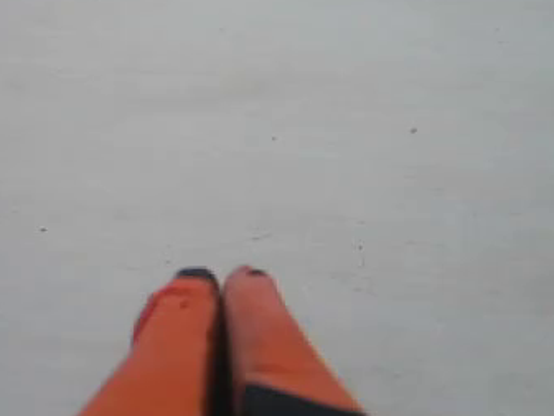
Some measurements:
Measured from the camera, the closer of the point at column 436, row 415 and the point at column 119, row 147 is the point at column 436, row 415.
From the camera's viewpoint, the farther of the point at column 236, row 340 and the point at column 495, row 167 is the point at column 495, row 167.
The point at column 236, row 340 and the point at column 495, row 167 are 388 millimetres apart.
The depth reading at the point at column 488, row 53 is 565 millimetres.
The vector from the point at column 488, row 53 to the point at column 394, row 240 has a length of 217 millimetres.
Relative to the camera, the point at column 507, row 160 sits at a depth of 467 millimetres.
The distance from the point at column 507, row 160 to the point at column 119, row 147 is 217 millimetres.
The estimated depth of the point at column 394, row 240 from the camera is 408 millimetres.
